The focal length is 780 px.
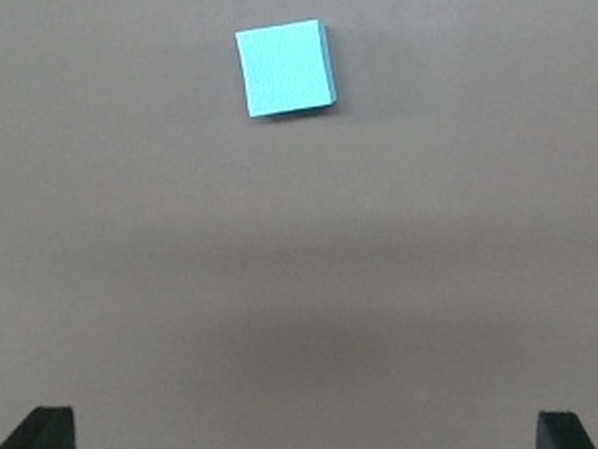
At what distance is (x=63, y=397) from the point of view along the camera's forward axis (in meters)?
0.674

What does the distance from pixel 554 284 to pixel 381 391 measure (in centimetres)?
16.4

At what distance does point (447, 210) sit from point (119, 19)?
0.299 metres

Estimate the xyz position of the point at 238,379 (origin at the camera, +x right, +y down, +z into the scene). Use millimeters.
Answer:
(-47, 124, 657)

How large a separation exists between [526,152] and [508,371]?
17.8cm

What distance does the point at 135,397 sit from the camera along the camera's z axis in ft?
2.193

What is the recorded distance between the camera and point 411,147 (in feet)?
1.990

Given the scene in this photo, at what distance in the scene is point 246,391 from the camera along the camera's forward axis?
65.8 cm

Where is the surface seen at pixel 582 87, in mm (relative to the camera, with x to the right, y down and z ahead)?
(221, -106, 584)

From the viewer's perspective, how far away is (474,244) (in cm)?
61.6

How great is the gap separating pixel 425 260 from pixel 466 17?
194 millimetres

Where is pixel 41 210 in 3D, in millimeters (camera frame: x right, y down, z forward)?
(-206, -13, 645)

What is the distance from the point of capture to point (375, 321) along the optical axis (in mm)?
636

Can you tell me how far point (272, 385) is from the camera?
65.5 cm

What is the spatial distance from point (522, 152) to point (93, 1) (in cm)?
35.7

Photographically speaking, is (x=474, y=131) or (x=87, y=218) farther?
(x=87, y=218)

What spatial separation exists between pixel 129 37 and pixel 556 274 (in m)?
0.386

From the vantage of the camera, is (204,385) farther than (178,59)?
Yes

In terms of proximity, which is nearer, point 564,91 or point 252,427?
point 564,91

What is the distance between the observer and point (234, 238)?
0.635m

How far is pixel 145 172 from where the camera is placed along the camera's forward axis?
631 millimetres
